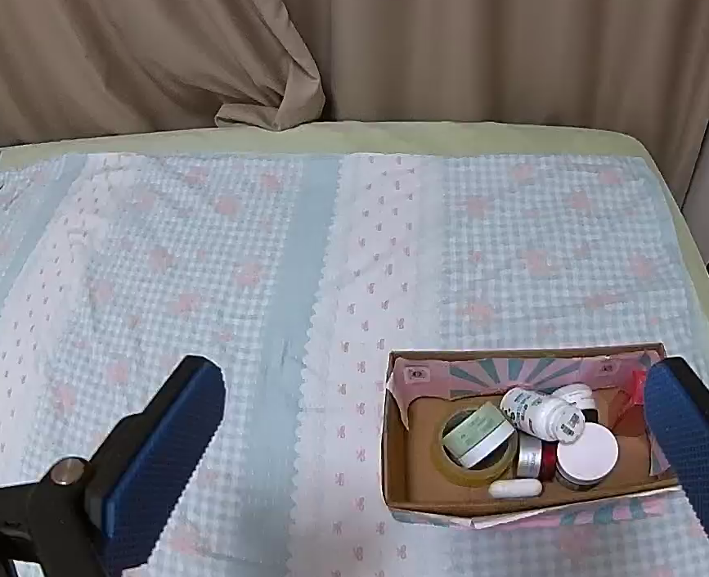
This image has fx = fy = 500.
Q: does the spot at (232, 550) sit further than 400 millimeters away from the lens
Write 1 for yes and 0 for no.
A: 1
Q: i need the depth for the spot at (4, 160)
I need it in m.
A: Close to 1.048 meters.
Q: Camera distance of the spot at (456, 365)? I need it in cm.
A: That's 53.7 centimeters.
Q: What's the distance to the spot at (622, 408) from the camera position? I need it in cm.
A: It's 53.2 centimeters away.
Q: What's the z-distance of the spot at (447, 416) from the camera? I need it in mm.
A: 576 millimeters from the camera.
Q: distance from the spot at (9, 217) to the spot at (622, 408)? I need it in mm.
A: approx 1180 millimeters
